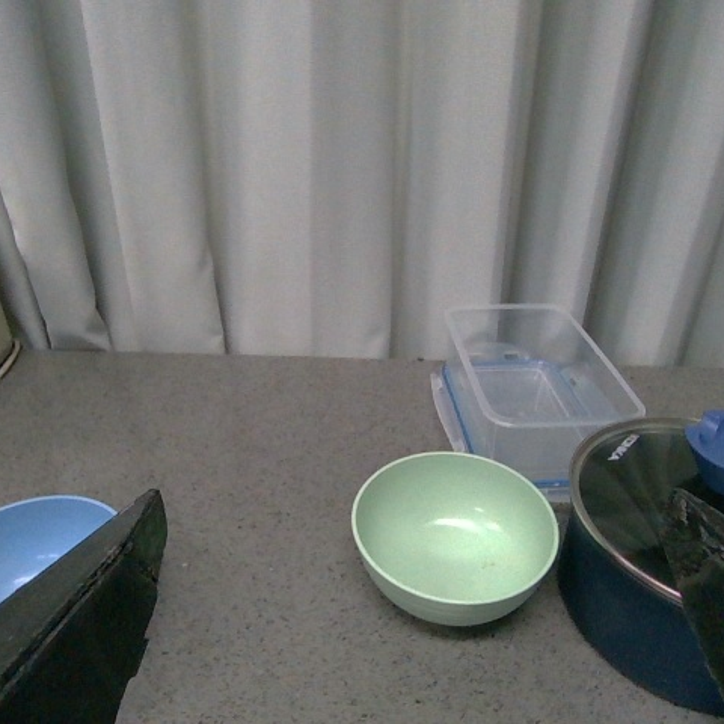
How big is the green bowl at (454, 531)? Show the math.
Physical span ~ 12.8 cm
Edges: (355, 539), (558, 539)
Span in pixels = 558 - 355 = 203 px
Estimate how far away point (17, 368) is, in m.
0.676
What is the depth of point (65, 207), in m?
0.601
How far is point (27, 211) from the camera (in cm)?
58.4
